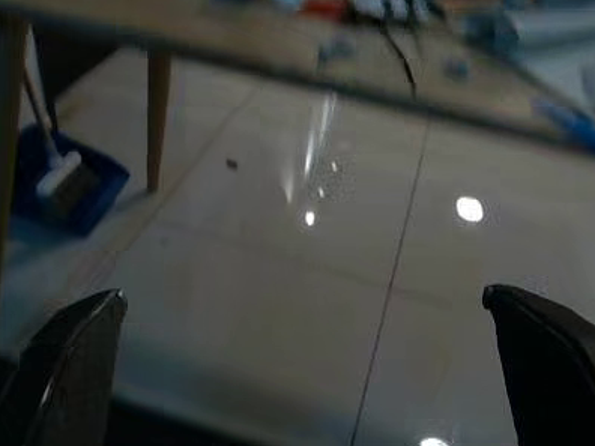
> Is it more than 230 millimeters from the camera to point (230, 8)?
yes
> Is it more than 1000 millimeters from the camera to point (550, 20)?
no
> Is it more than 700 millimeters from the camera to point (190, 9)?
no
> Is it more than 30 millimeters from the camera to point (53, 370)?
yes
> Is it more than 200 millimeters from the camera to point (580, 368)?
no
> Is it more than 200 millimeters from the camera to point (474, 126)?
yes
